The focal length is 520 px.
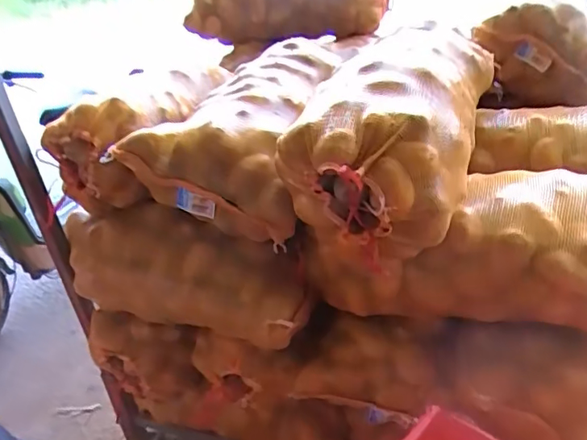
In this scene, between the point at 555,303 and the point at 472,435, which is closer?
the point at 472,435

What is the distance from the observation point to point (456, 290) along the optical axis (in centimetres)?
95.9

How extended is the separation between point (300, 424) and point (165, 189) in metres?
0.71

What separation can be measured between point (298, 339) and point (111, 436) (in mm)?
904

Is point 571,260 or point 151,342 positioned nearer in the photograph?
point 571,260

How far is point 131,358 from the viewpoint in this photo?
4.277 ft

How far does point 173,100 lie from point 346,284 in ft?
2.09

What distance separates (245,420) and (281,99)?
835 mm

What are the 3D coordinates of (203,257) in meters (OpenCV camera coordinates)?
(-0.190, 0.079, 1.099)

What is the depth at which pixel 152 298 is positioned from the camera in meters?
1.18

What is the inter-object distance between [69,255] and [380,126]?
87.0 cm

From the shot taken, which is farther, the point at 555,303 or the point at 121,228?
the point at 121,228

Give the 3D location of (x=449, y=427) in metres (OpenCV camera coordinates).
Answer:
(0.234, 0.312, 0.779)

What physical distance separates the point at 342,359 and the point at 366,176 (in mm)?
460

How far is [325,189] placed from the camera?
856 mm

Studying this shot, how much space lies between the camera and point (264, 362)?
46.40 inches

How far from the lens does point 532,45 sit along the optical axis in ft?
3.96

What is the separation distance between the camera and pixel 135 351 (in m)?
1.30

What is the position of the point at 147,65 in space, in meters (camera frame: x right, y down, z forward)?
(-0.773, -0.816, 2.745)

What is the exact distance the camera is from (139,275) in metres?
1.18

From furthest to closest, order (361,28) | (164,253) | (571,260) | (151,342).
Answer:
(361,28), (151,342), (164,253), (571,260)

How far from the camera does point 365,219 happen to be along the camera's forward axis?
837 millimetres

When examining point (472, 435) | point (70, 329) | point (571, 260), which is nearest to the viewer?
point (472, 435)
